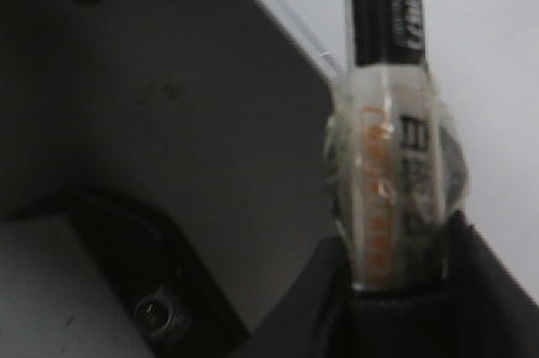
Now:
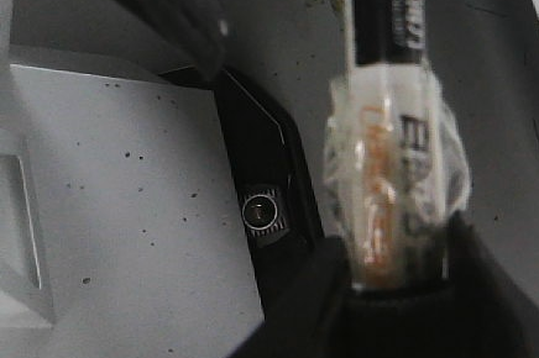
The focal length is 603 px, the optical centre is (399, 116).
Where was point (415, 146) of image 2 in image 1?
moved
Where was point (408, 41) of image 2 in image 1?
moved
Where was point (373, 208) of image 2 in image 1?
moved
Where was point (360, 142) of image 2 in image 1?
moved
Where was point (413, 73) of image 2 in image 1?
moved
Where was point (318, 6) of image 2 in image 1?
[154, 96]
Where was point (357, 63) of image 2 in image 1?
moved
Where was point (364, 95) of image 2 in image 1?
moved
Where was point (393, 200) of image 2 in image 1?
moved
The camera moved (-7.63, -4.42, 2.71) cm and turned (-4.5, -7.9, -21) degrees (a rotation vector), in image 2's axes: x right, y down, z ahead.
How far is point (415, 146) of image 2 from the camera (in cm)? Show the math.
Same point in image 1: it moved, so can't triangulate
Depth ≈ 11.1 cm
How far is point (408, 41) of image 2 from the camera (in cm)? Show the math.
Same point in image 1: it moved, so can't triangulate
Depth ≈ 11.4 cm
